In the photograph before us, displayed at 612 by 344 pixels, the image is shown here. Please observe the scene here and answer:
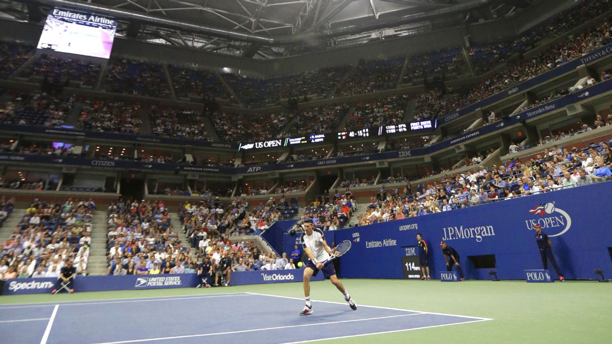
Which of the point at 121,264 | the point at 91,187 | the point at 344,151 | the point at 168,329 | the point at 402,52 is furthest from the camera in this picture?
the point at 402,52

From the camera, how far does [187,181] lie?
39719 millimetres

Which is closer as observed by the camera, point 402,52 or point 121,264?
point 121,264

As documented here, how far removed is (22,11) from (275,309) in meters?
53.5

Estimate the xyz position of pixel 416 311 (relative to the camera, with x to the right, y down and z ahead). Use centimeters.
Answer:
(214, 271, 689)

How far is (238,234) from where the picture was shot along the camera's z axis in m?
28.5

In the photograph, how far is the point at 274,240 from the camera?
2808cm

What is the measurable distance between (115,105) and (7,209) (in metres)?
17.8

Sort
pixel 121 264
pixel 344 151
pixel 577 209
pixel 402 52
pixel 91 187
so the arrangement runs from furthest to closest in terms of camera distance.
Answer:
pixel 402 52 > pixel 344 151 > pixel 91 187 > pixel 121 264 > pixel 577 209

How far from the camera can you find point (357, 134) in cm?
3806

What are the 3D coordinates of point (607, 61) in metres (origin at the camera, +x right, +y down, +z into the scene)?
(22.27, -8.18, 26.17)

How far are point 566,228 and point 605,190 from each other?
1658 mm

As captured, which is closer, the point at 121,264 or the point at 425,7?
the point at 121,264

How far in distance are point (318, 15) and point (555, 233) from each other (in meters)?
39.3

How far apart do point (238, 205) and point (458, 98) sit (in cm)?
2621

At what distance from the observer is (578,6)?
114 ft

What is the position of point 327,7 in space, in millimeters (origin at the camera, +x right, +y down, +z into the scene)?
(2501, -19129, 41312)

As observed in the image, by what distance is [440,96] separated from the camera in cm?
4069

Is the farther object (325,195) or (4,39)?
(4,39)

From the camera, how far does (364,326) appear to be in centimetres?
538

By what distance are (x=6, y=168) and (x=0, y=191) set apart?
4.62 meters

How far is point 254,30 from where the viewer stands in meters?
46.3

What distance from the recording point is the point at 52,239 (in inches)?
835
